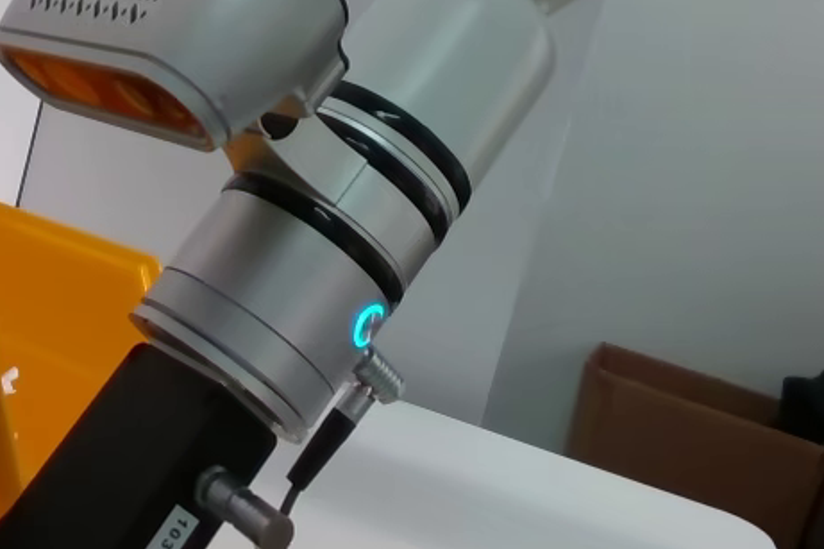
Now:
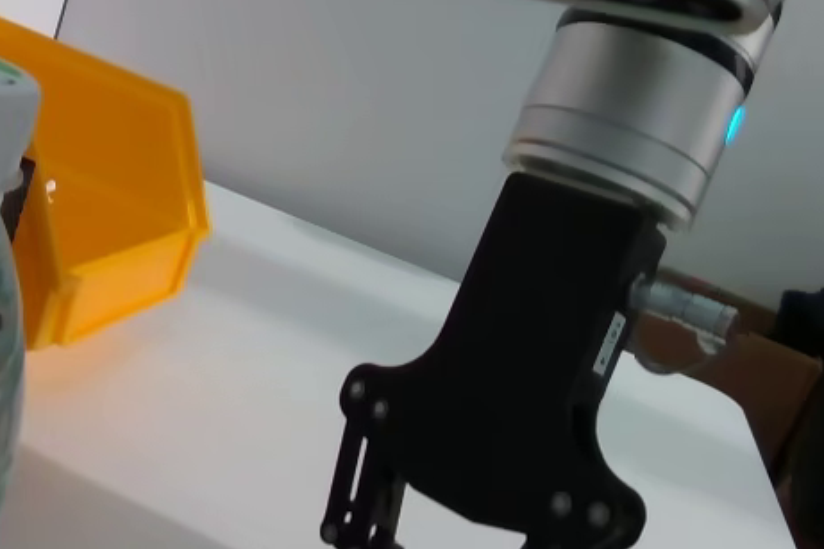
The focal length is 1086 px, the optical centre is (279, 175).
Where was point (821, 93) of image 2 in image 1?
[798, 175]
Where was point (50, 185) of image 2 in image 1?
[11, 374]
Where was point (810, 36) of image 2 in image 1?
[781, 119]
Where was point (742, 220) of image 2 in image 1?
[734, 307]
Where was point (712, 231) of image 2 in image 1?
[705, 320]
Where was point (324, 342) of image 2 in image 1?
[321, 510]
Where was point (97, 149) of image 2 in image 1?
[63, 323]
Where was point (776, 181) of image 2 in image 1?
[764, 265]
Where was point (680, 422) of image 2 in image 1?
out of view
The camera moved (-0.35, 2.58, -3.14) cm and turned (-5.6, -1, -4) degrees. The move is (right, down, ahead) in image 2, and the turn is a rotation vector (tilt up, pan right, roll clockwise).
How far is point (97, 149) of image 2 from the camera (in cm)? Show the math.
Match in image 1: (63, 323)
Lens distortion: small
With the camera's turn undone = (63, 323) rotated by (5.6, 1, 4) degrees = (78, 201)
Disparity in y = 201 - 149 = 52 px
Pixels from centre = 201 - 175 = 26 px
Depth = (focal length × move down - pixels from centre × move ahead) / disparity = (1086 × 2.58 - 26 × (-3.14)) / 52 = (2801.88 - (-81.64)) / 52 = 2883.52 / 52 = 55.5 cm
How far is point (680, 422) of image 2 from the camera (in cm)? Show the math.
Match in image 1: out of view, so can't triangulate
Estimated depth ≈ 70.5 cm
